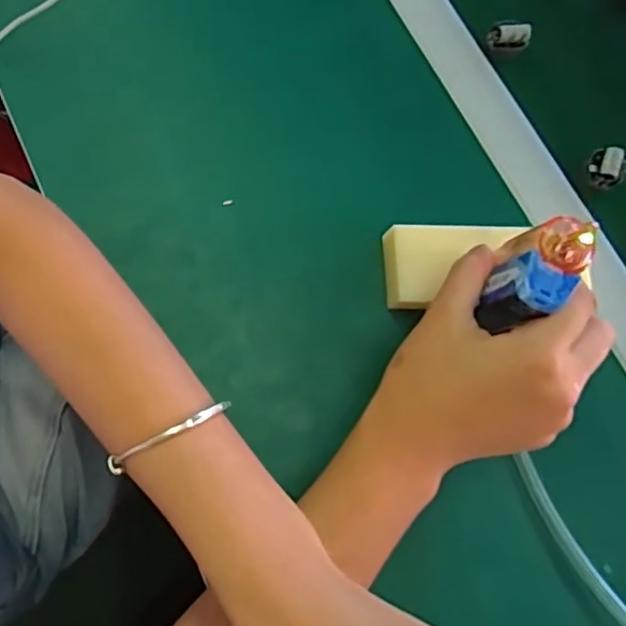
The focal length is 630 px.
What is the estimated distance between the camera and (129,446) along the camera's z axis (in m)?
0.270

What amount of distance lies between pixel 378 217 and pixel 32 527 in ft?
1.123

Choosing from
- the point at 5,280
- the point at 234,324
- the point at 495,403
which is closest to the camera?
the point at 5,280

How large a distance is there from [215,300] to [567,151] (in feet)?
0.925

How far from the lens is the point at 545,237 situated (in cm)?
35.1

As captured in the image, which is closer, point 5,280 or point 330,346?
point 5,280

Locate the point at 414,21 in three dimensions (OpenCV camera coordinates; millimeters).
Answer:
(71, -215, 457)

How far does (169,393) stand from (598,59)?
1.406 ft

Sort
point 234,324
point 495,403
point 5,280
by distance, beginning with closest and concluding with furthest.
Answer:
point 5,280 → point 495,403 → point 234,324

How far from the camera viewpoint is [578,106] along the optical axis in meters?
0.496

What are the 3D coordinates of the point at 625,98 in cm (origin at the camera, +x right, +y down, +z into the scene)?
(22.8, -16.6, 50.6)

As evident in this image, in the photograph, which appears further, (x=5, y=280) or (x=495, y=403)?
(x=495, y=403)

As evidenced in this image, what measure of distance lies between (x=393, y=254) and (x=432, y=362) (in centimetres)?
9.1

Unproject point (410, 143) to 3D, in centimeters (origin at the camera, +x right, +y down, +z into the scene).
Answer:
(6.4, -12.2, 44.9)

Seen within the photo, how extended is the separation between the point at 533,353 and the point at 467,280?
0.057m

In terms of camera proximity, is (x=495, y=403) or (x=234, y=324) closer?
(x=495, y=403)

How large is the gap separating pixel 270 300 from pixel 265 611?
208mm

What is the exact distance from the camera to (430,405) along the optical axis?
13.55 inches

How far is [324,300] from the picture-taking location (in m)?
0.422

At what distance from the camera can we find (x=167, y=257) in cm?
40.6

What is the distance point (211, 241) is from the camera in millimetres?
413

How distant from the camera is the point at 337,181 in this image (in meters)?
0.430

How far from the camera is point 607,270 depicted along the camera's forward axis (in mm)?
457
